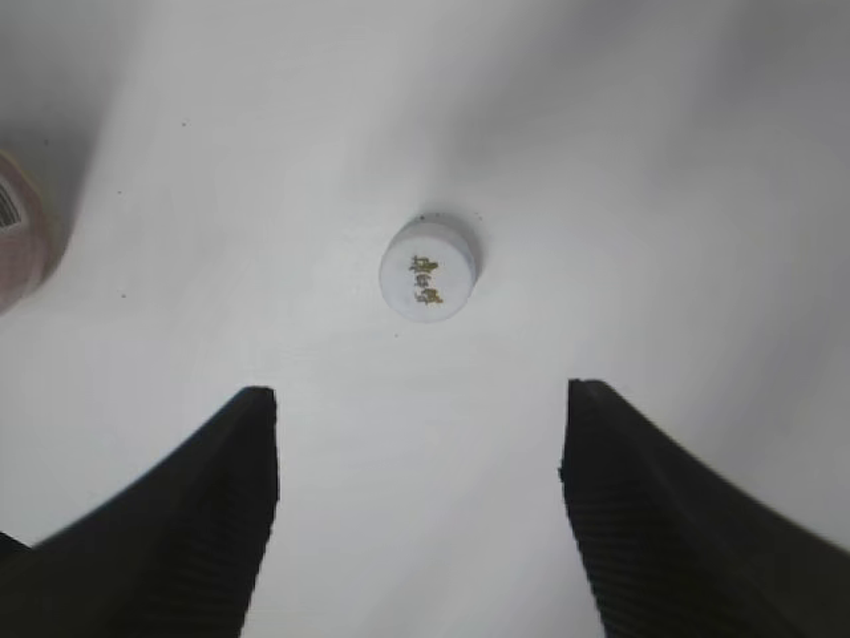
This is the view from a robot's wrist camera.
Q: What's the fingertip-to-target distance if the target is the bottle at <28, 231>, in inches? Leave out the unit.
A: 6.1
